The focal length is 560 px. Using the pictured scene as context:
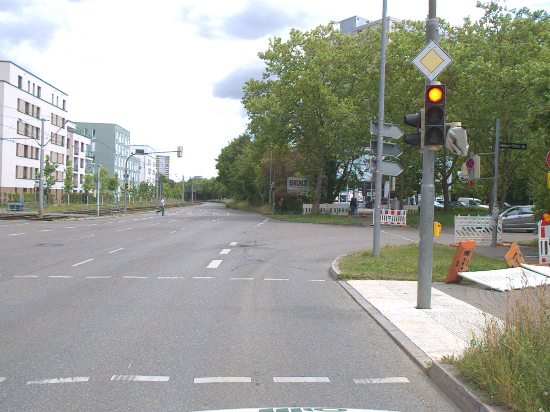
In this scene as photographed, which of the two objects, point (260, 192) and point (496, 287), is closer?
point (496, 287)

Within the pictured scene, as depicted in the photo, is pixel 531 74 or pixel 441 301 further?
pixel 531 74

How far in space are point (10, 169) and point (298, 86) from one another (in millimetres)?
47325

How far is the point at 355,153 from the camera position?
4679cm

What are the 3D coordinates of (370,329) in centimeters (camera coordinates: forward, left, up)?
(681, -116, -144)

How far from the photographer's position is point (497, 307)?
4387mm

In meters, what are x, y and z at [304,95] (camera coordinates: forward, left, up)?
(49.41, -2.59, 9.35)

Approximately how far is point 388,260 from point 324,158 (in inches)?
1678

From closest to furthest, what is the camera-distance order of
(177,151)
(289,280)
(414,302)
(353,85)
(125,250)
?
(414,302) < (289,280) < (125,250) < (353,85) < (177,151)

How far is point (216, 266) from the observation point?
12.7m

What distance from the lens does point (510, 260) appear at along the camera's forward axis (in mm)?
11613

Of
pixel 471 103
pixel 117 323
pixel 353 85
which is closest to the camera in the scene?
pixel 117 323

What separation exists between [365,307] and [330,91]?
3386 cm

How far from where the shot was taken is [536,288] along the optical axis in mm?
4798

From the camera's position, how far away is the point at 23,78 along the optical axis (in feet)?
248

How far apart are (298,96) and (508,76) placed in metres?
16.1

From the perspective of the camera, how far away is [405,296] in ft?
29.3

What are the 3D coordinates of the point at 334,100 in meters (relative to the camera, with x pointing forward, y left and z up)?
(40.44, -4.32, 7.36)

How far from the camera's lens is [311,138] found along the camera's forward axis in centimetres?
4514

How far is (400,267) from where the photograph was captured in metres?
12.0

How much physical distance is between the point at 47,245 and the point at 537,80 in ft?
56.3

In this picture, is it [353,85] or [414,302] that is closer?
[414,302]

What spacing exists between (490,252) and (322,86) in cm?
2664
